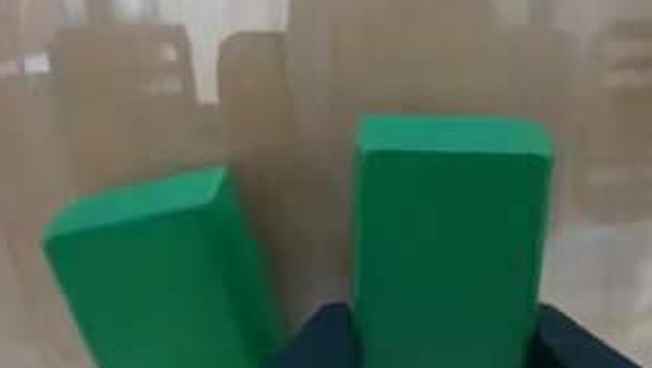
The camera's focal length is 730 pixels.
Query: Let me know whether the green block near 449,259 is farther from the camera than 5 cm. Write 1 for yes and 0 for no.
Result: 1
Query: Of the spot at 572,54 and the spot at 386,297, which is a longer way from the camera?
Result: The spot at 572,54
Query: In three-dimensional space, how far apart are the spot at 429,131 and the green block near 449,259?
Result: Approx. 1.6 cm
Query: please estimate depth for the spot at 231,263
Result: Approx. 9.8 cm
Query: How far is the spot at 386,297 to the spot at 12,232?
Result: Approx. 6.4 cm
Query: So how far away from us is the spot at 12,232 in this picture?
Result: Approx. 11.8 cm
